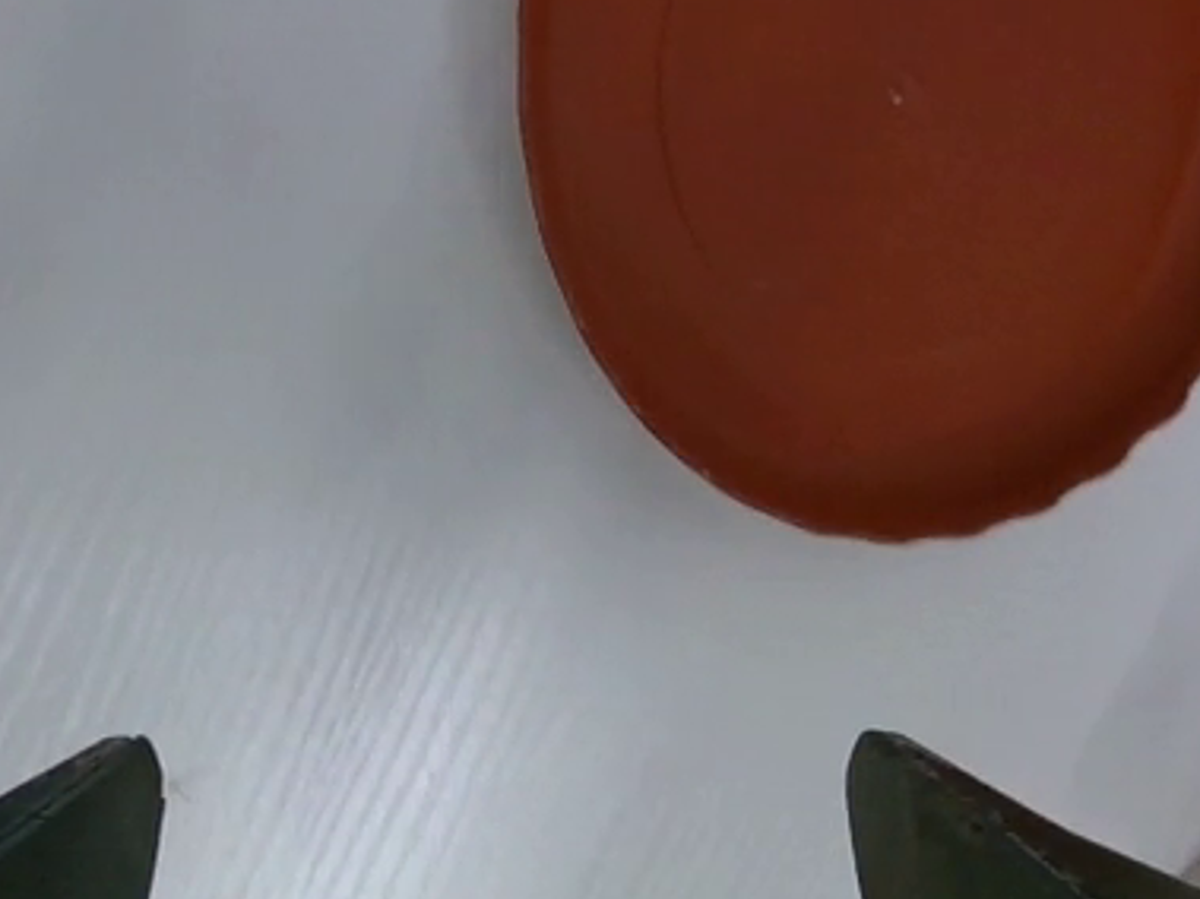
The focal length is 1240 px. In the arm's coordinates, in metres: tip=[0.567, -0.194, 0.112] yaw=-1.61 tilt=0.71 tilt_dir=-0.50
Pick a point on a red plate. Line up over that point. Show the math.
Red plate: at (919, 166)
Spot straight below the gripper: (334, 607)
Gap right in the image ≈ 0.116 m
Gap up in the image ≈ 0.080 m
Image right, in the arm's axes = (cos(yaw), sin(yaw)) = (cos(-1.61), sin(-1.61)) = (-0.039, -0.999)
Image up, in the arm's axes = (-sin(yaw), cos(yaw)) = (0.999, -0.039)
Move = gap right × image right + gap up × image up = 0.116 × (-0.039, -0.999) + 0.080 × (0.999, -0.039) = (0.075, -0.119) m
New position = tip + move = (0.567, -0.194) + (0.075, -0.119) = (0.642, -0.313) m
Length of the move = √(0.075² + (-0.119)²) = 0.141 m
Already lined up (within 0.02 m)? 0.141 ≥ 0.02, so no
